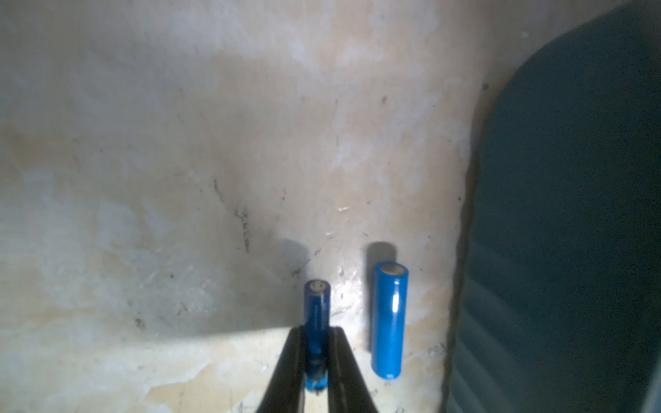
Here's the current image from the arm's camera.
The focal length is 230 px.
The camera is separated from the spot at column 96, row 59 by 7.2 cm.
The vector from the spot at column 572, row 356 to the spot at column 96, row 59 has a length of 15.8 cm.
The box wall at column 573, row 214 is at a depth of 6.1 cm.
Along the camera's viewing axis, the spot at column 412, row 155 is 9.6 cm out.
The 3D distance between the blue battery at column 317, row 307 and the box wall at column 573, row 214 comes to 7.8 cm.
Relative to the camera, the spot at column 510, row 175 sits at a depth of 8.2 cm.
